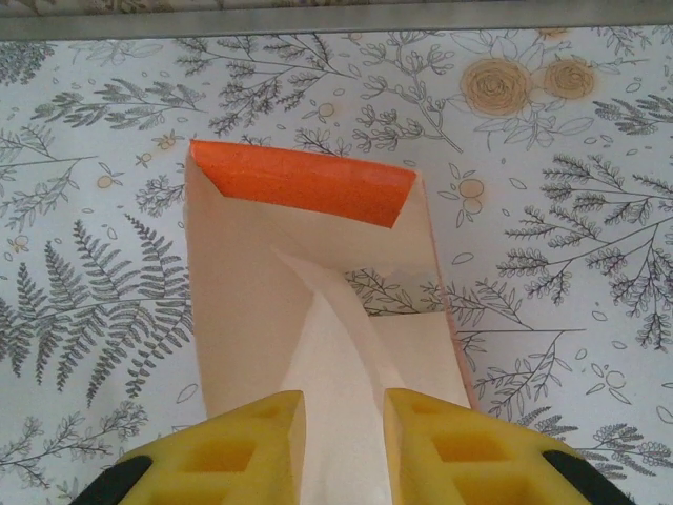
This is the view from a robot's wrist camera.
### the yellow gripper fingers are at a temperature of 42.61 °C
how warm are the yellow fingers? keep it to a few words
42.61 °C

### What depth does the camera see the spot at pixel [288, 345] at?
20 cm

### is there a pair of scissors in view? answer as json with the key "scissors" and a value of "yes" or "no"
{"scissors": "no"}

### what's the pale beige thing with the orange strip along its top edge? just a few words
an open paper or cardboard box

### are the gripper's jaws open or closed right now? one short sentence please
the gripper is open, with a gap between its jaws.

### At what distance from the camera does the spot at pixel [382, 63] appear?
24 cm

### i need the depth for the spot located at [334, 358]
20 cm

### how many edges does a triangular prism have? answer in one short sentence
a triangular prism has nine edges.

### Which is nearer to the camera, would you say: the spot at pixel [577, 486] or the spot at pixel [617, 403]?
the spot at pixel [577, 486]

